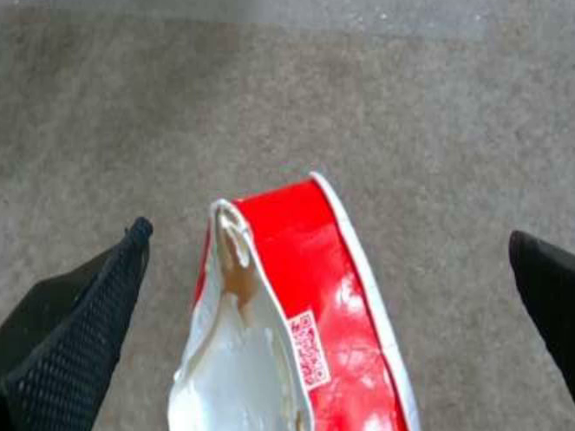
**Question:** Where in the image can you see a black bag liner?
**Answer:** This image doesn't seem to have a black bag liner in it.

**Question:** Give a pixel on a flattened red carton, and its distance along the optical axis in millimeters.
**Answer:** column 336, row 348, 183 millimeters

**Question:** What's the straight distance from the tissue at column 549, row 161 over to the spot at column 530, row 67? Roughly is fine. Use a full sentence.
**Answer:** I don't see any tissue in this image.

